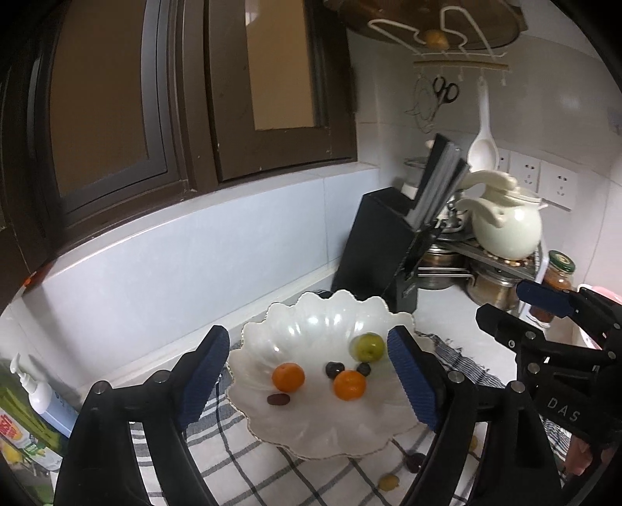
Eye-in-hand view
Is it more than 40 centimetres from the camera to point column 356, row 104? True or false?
true
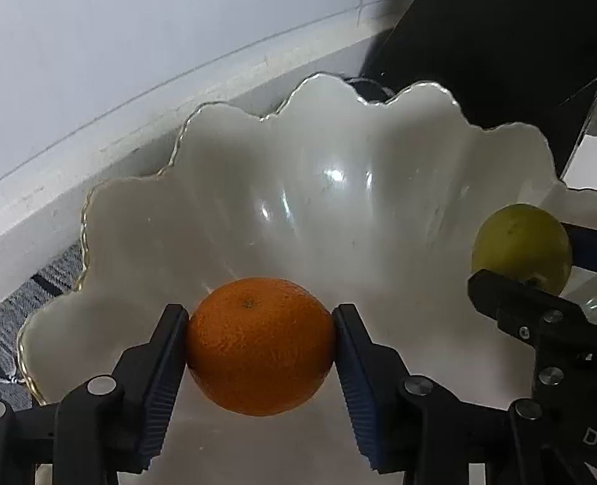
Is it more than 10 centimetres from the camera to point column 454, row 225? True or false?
true
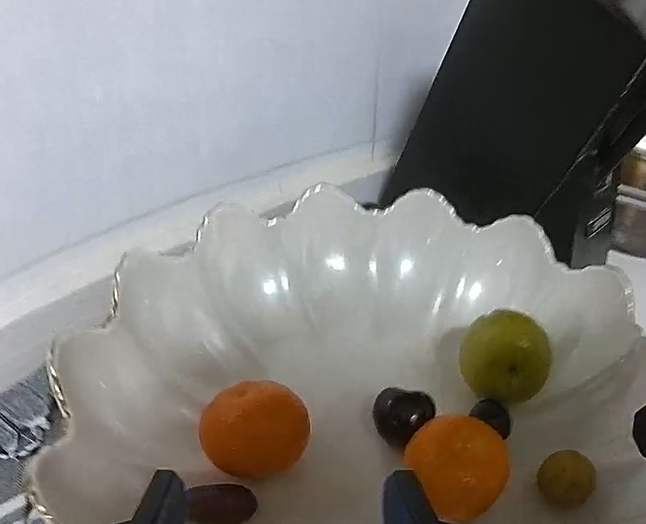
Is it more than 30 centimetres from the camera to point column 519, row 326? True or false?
false
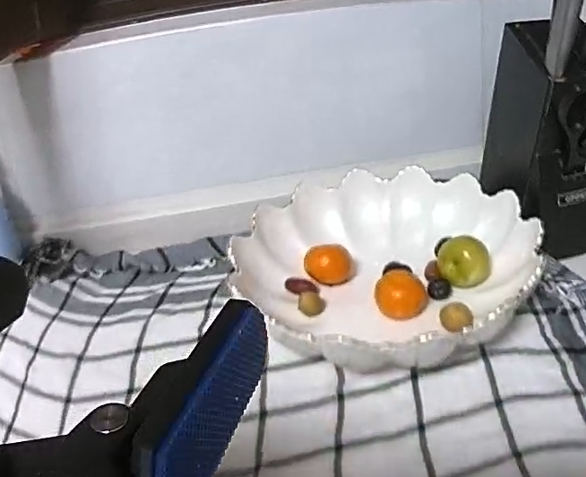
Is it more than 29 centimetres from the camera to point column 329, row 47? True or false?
true
